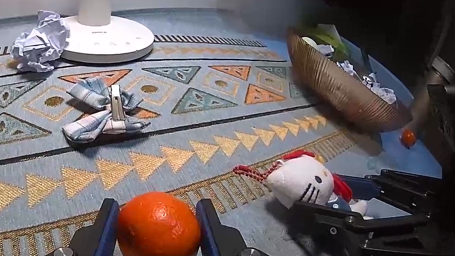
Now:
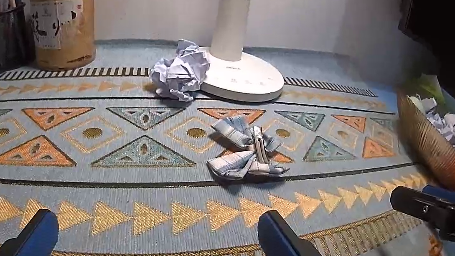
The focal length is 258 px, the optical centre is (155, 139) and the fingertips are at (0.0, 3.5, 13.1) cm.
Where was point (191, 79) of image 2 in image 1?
[47, 49]
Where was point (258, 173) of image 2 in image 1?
[113, 132]
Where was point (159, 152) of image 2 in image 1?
[16, 127]
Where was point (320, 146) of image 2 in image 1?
[193, 97]
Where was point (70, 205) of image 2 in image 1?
out of view
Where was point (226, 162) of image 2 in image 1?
[80, 125]
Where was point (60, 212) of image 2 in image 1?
out of view
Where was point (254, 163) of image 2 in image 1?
[108, 122]
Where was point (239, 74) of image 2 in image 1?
[104, 37]
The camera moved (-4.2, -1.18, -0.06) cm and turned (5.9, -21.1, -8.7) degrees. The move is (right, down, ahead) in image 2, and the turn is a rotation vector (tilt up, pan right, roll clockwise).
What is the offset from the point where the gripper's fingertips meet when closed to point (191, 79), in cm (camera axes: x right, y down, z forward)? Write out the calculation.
Match in image 1: (47, 49)
Lens distortion: too large to triangulate
Depth ≈ 27.0 cm
Right of the camera ≈ 3.9 cm
Down from the camera ≈ -6.5 cm
Offset = (right, down, depth) - fingertips = (3.9, -6.5, 27.0) - (0.0, 3.5, 13.1) = (3.9, -10.0, 13.9) cm
Between the fingers? no
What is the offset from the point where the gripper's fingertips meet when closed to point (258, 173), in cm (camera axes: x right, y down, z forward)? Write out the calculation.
Match in image 1: (113, 132)
Lens distortion: too large to triangulate
Depth ≈ 19.2 cm
Right of the camera ≈ 8.2 cm
Down from the camera ≈ 2.7 cm
Offset = (right, down, depth) - fingertips = (8.2, 2.7, 19.2) - (0.0, 3.5, 13.1) = (8.2, -0.8, 6.1) cm
Between the fingers? no
